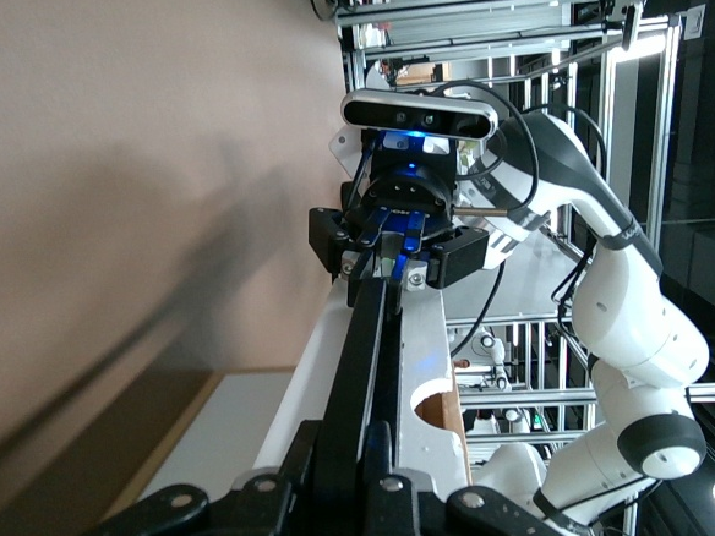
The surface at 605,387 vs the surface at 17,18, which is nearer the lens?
the surface at 17,18
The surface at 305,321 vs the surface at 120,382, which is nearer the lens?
the surface at 120,382
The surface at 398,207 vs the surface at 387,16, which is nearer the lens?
the surface at 398,207
